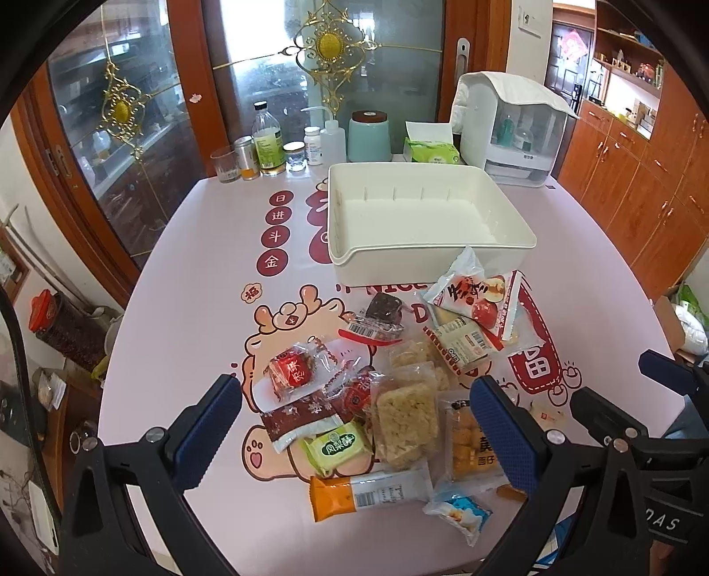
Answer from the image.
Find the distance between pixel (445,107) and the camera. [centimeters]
58.9 centimeters
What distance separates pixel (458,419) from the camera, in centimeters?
24.4 centimeters
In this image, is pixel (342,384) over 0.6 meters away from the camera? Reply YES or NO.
NO
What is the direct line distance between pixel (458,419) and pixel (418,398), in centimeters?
5.2 centimeters
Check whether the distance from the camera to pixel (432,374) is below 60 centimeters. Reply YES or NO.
YES
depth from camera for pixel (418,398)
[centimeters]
24.8 centimeters
